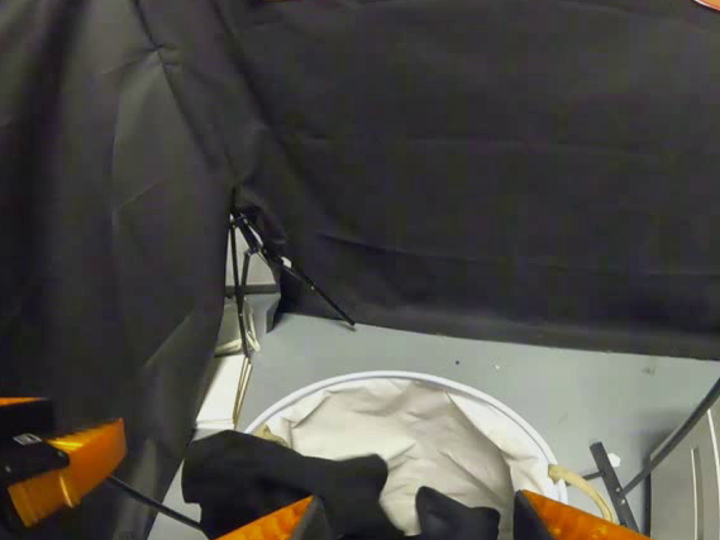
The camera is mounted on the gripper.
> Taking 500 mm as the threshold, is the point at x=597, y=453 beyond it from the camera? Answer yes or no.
Yes
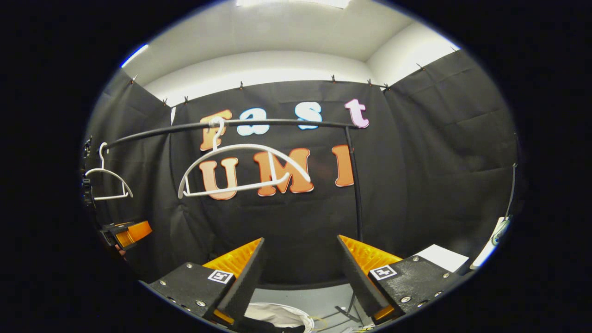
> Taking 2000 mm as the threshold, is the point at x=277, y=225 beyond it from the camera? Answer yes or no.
No
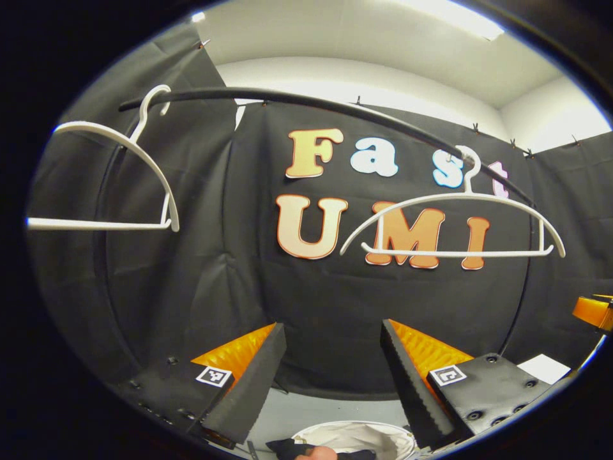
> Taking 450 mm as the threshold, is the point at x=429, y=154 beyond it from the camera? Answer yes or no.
Yes
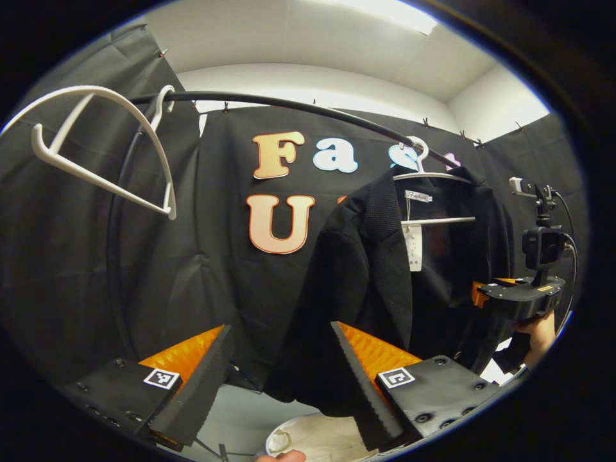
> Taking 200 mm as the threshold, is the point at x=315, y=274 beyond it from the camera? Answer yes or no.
Yes
